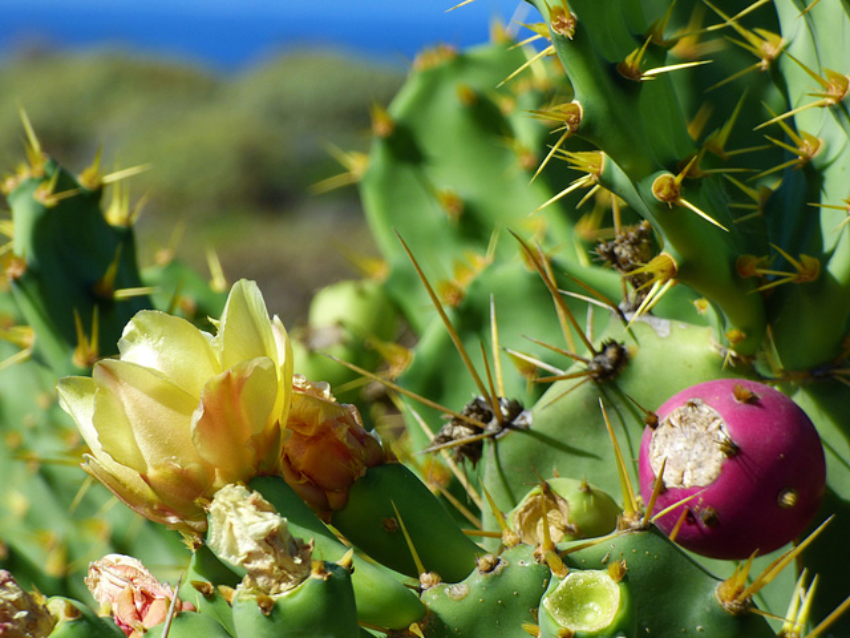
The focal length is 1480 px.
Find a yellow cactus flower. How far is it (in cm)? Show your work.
Location: (185, 408)
Endpoints: (100, 480), (280, 326)
Apparent size = √((280 - 100)² + (480 - 326)²) = 237 px
Actual size ≈ 5.9 cm
Distance = focal length × actual size / apparent size = 1480 × 5.9 / 237 = 36.8 cm
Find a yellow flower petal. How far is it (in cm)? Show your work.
Location: (237, 416)
Endpoints: (218, 469), (260, 356)
Apparent size = √((260 - 218)² + (469 - 356)²) = 121 px
Actual size ≈ 3.0 cm
Distance = focal length × actual size / apparent size = 1480 × 3.0 / 121 = 36.7 cm
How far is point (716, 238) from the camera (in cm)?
44.6
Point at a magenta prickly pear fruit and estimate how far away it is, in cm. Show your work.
Location: (733, 468)
Endpoints: (647, 427), (814, 513)
Apparent size = √((814 - 647)² + (513 - 427)²) = 188 px
Actual size ≈ 5.3 cm
Distance = focal length × actual size / apparent size = 1480 × 5.3 / 188 = 41.7 cm
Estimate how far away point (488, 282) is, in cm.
59.2
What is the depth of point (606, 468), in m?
0.495
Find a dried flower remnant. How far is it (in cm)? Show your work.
Location: (256, 541)
Endpoints: (215, 493), (296, 585)
Apparent size = √((296 - 215)² + (585 - 493)²) = 123 px
Actual size ≈ 2.9 cm
Distance = focal length × actual size / apparent size = 1480 × 2.9 / 123 = 34.9 cm
